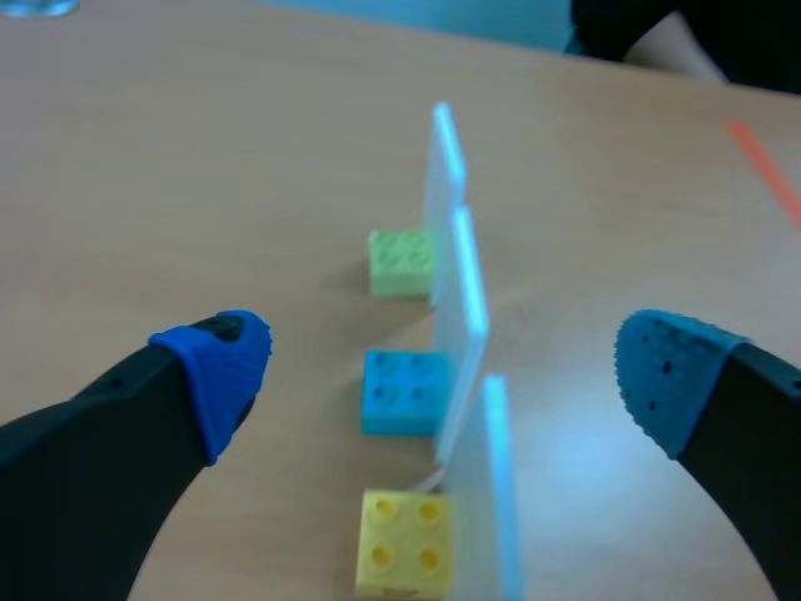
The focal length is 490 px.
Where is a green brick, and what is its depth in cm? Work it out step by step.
Pixel: (403, 262)
Opposite edges: (401, 231), (401, 297)
Size in pixels = 297 - 231 = 66 px
Real size ≈ 3.8 cm
Distance = focal length × real size / size in pixels = 490 × 3.8 / 66 = 28.2 cm
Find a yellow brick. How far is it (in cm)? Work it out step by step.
Pixel: (403, 542)
Opposite edges: (359, 541), (451, 547)
Size in pixels = √((451 - 359)² + (547 - 541)²) = 92 px
Real size ≈ 3.3 cm
Distance = focal length × real size / size in pixels = 490 × 3.3 / 92 = 17.6 cm
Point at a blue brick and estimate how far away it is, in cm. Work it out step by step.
Pixel: (403, 392)
Opposite edges: (404, 435), (407, 350)
Size in pixels = √((407 - 404)² + (435 - 350)²) = 85 px
Real size ≈ 3.9 cm
Distance = focal length × real size / size in pixels = 490 × 3.9 / 85 = 22.5 cm
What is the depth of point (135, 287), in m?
0.267
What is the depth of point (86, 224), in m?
0.292
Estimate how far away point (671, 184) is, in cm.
41.7
